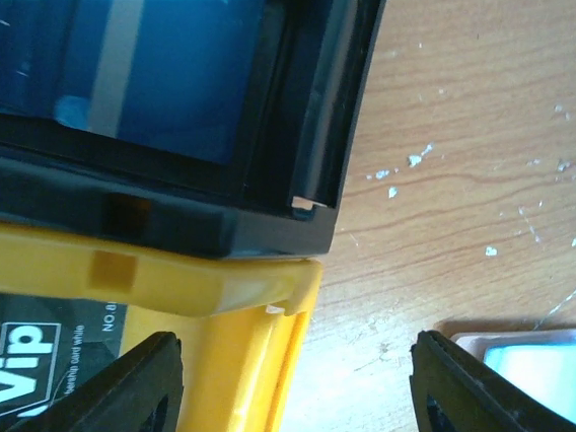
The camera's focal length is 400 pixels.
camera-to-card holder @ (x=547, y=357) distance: 0.18m
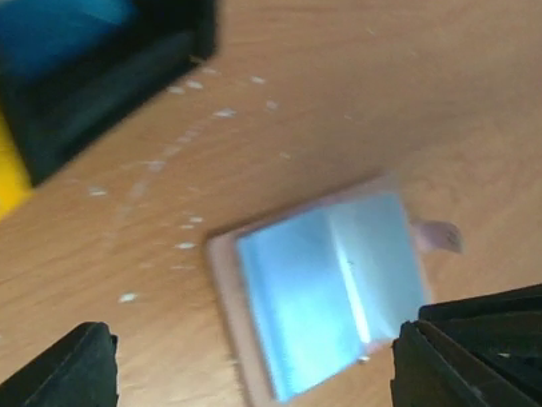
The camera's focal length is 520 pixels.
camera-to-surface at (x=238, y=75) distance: 0.31m
